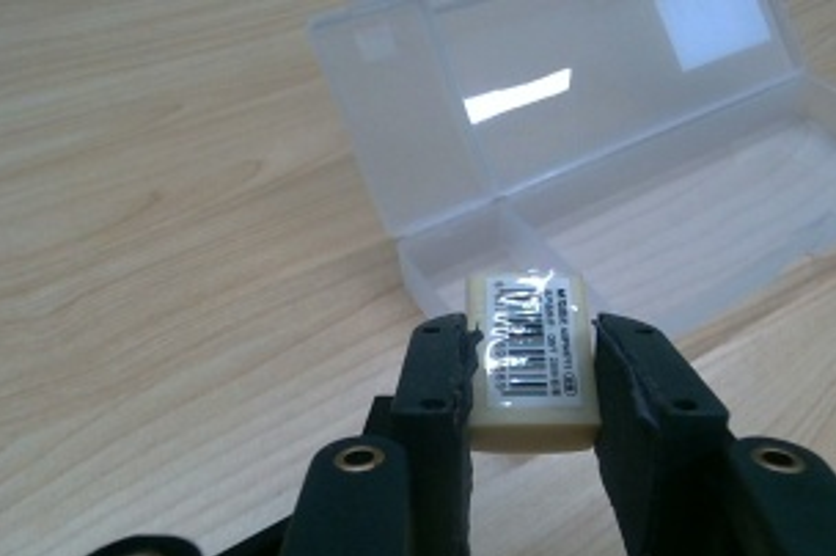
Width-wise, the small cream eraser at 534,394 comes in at 0.7 inches.
